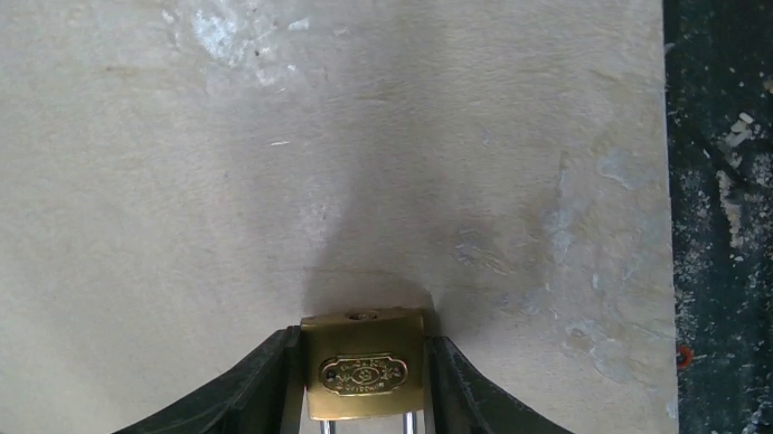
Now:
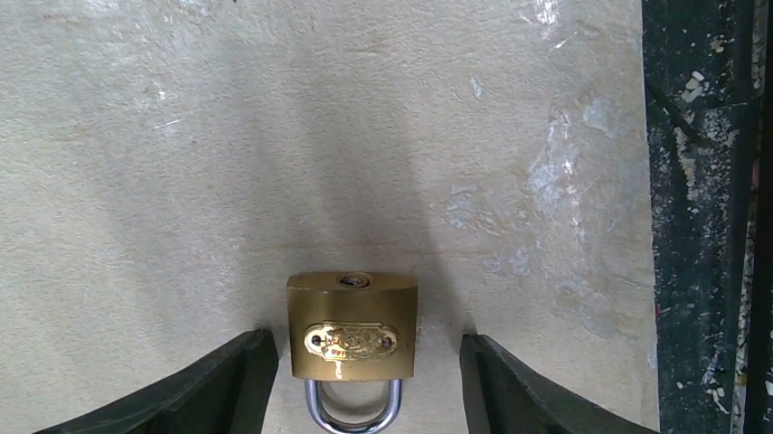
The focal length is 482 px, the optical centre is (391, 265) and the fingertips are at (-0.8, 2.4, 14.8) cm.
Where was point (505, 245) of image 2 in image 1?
[513, 285]
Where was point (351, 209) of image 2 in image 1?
[363, 241]
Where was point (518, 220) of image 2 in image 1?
[527, 263]
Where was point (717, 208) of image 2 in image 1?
[766, 258]
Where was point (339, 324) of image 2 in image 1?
[352, 357]
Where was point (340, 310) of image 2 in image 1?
[352, 342]
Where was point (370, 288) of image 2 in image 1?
[379, 319]
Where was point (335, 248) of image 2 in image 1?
[349, 275]
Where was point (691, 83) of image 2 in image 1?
[738, 125]
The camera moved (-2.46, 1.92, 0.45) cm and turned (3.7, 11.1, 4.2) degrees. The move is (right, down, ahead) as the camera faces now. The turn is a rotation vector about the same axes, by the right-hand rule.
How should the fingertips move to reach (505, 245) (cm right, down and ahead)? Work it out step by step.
In image 1: (513, 285)
Lens distortion: small
Without the rotation = (513, 285) rotated by (-3.7, -11.1, -4.2) degrees = (420, 310)
Disparity in x = 420 - 505 = -85 px
Pixels from centre = 420 - 391 = 29 px
Depth = (focal length * move right - pixels from centre * move ahead) / disparity = (482 * (-2.46) - 29 * 0.45) / (-85) = (-1185.72 - 13.05) / (-85) = -1198.77 / (-85) = 14.1 cm
Right of the camera = (x - centre x) * depth / focal length = (505 - 391) * 14.1 / 482 = 3.3 cm
Down from the camera = (y - centre y) * depth / focal length = (245 - 265) * 14.1 / 482 = -0.6 cm
From the fingertips = (right, down, depth) - fingertips = (3.3, -0.6, 14.1) - (-0.8, 2.4, 14.8) = (4.1, -3.0, -0.7) cm
Would the fingertips close on that exact spot? no
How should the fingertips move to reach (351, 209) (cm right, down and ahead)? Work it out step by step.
In image 1: (363, 241)
Lens distortion: small
Without the rotation = (363, 241) rotated by (-3.7, -11.1, -4.2) degrees = (267, 278)
Disparity in x = 267 - 351 = -84 px
Pixels from centre = 267 - 391 = -124 px
Depth = (focal length * move right - pixels from centre * move ahead) / disparity = (482 * (-2.46) - (-124) * 0.45) / (-84) = (-1185.72 - (-55.8)) / (-84) = -1129.92 / (-84) = 13.5 cm
Right of the camera = (x - centre x) * depth / focal length = (351 - 391) * 13.5 / 482 = -1.1 cm
Down from the camera = (y - centre y) * depth / focal length = (209 - 265) * 13.5 / 482 = -1.6 cm
From the fingertips = (right, down, depth) - fingertips = (-1.1, -1.6, 13.5) - (-0.8, 2.4, 14.8) = (-0.3, -4.0, -1.3) cm
Would the fingertips close on that exact spot? no
